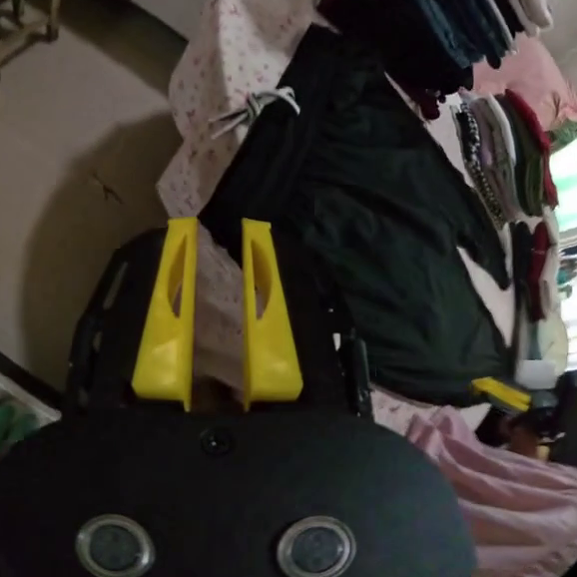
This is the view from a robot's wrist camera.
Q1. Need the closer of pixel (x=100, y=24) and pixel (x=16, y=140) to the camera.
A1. pixel (x=16, y=140)

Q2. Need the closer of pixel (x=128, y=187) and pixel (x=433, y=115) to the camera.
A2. pixel (x=433, y=115)

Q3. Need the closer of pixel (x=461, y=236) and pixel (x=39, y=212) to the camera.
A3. pixel (x=461, y=236)

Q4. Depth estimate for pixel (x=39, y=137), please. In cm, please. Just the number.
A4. 66.3

